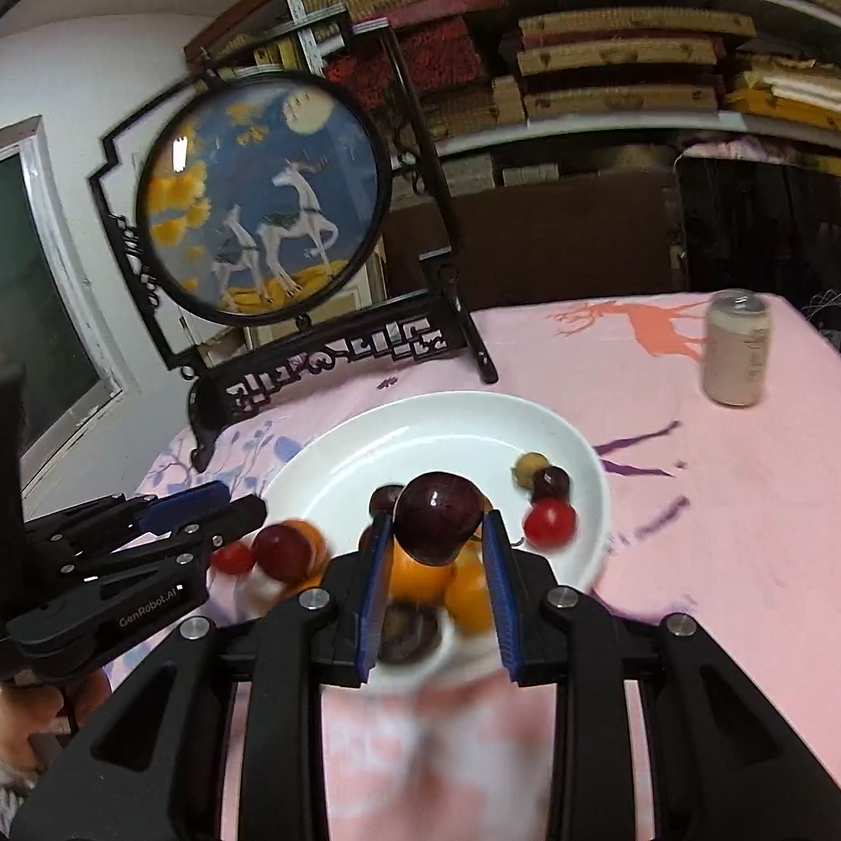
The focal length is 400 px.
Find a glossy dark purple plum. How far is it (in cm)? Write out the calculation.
Position in the image: (438, 524)
Endpoints: (406, 553), (464, 478)
Size in pixels = √((464 − 406)² + (553 − 478)²) = 95 px
True size ≈ 3.0 cm
Distance from the camera = focal length × true size / size in pixels = 400 × 3.0 / 95 = 12.6 cm
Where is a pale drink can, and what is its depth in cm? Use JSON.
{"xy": [739, 350], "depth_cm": 24.9}
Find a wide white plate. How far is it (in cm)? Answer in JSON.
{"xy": [444, 427], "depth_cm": 34.4}
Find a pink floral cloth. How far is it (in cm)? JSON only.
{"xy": [768, 550], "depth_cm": 17.2}
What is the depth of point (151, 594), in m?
0.095
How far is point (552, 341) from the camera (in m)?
0.448
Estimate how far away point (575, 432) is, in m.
0.269
